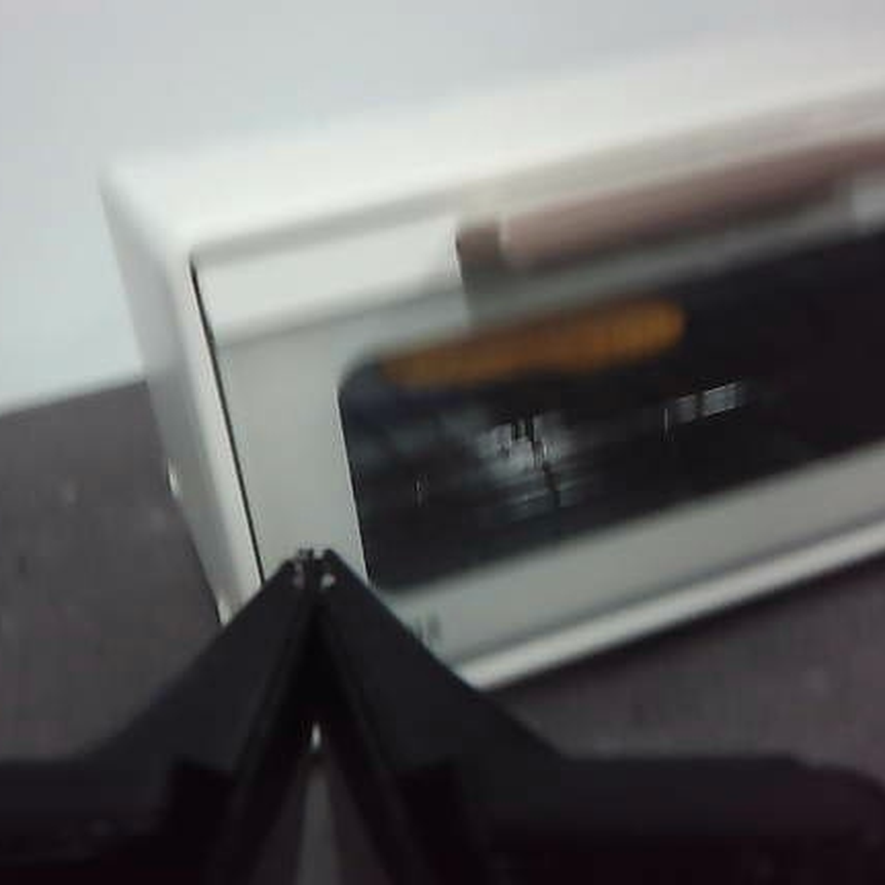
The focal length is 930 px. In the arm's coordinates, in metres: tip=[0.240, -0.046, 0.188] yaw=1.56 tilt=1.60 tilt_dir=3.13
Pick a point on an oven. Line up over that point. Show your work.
Oven: at (259, 311)
Spot straight below the gripper: below the picture
Offset right in the picture ~ -0.014 m
Offset up in the picture ~ 0.137 m
Picture right, in the arm's axes = (cos(yaw), sin(yaw)) = (cos(1.56), sin(1.56)) = (0.011, 1.000)
Picture up, in the arm's axes = (-sin(yaw), cos(yaw)) = (-1.000, 0.011)
Move = offset right * picture right + offset up * picture up = -0.014 * (0.011, 1.000) + 0.137 * (-1.000, 0.011) = (-0.137, -0.012) m
Goal = tip + move = (0.240, -0.046) + (-0.137, -0.012) = (0.103, -0.058) m
Distance to move = sqrt((-0.137)**2 + (-0.012)**2) = 0.138 m
Lined up before the move (within 0.02 m)? 0.138 >= 0.02, so no
